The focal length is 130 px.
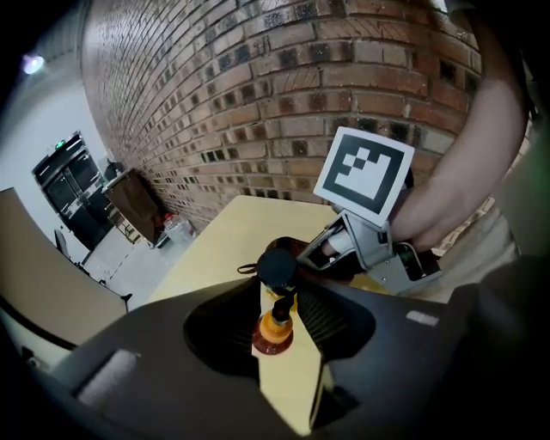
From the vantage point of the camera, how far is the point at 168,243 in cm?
149.4

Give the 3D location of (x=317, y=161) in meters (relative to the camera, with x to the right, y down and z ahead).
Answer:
(0.119, -0.162, 0.354)

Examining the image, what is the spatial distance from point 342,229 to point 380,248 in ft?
0.13

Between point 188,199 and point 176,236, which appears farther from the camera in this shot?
point 176,236

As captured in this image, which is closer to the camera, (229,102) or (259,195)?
(229,102)

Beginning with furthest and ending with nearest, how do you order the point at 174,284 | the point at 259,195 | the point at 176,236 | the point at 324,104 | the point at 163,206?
the point at 163,206, the point at 176,236, the point at 259,195, the point at 174,284, the point at 324,104

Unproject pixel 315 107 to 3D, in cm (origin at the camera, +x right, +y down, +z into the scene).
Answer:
(9.6, -26.7, 25.6)

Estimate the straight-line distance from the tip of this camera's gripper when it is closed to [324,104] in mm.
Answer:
363

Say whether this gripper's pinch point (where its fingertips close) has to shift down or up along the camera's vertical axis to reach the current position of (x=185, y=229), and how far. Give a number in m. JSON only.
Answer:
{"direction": "down", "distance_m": 0.092}

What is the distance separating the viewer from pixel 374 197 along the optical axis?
0.265 feet

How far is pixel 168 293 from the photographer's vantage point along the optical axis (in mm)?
277

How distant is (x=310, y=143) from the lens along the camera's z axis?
326 mm

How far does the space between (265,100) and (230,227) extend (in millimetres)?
411

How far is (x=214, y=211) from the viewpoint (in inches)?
33.82

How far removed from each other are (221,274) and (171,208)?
158.3cm

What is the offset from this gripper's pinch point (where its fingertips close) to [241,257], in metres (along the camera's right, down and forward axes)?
(-0.105, 0.062, 0.236)

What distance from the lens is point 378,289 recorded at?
21.8cm

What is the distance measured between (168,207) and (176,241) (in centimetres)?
55.0

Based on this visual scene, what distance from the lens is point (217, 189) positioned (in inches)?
25.88

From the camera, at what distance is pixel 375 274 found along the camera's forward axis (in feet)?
0.36

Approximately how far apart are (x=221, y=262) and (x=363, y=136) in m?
0.40

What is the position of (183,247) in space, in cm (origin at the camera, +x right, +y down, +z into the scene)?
(-116.0, 39.5, 138.4)

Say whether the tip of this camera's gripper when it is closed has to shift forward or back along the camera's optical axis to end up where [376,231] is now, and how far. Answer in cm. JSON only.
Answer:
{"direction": "back", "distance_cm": 2.6}

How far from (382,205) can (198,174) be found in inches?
30.90

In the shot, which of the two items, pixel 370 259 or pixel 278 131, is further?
pixel 278 131

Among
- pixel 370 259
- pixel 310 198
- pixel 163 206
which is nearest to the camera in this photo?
pixel 370 259

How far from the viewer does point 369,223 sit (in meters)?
0.09
